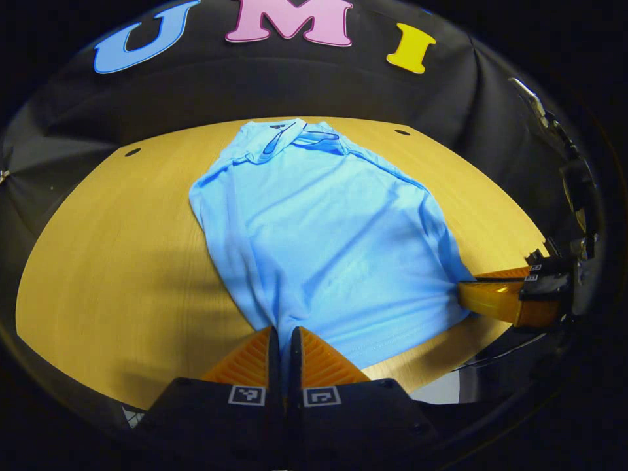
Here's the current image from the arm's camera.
(1) So how far away from us is the spot at pixel <331, 144> in this picture?
Solution: Depth: 346 mm.
(2) So how far away from us is the blue shirt at <321, 229> in this picture?
Solution: Depth: 211 mm.
(3) So how far away from us is the bare wooden table at <118, 261> in this picture?
Solution: Depth: 156 mm.
(4) So how far away from us is the spot at pixel <359, 253> in this picture?
Solution: Depth: 189 mm.
